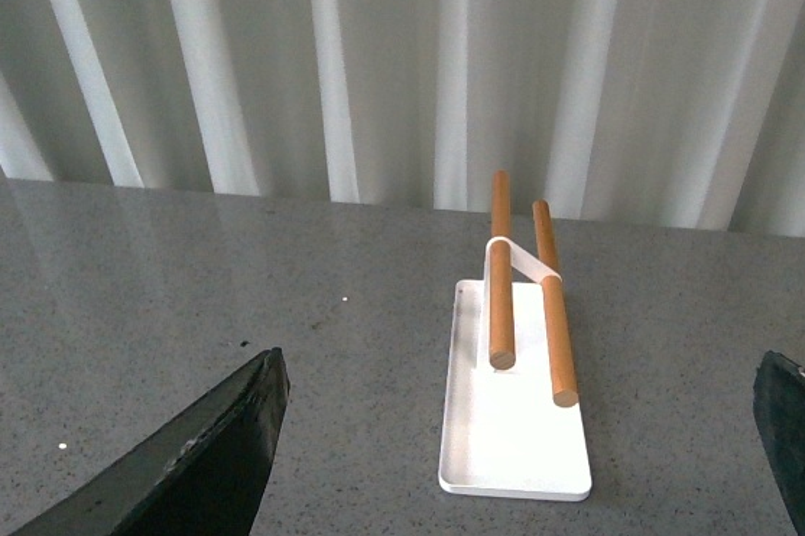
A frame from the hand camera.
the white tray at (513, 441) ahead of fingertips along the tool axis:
22.1 centimeters
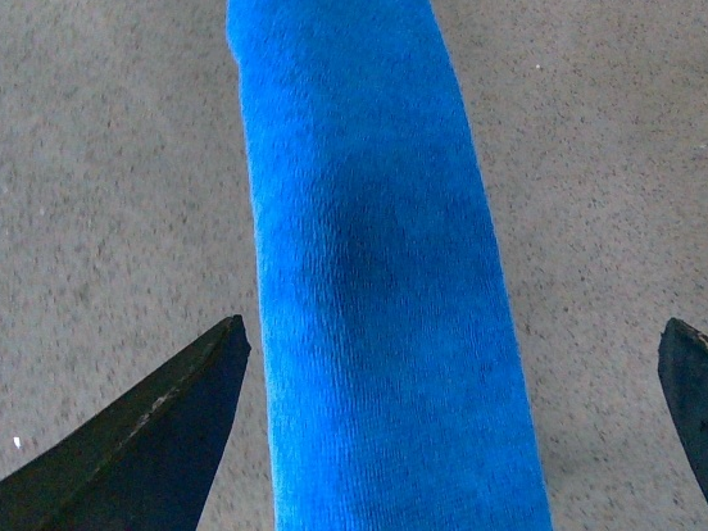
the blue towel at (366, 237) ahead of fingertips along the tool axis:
9.2 centimeters
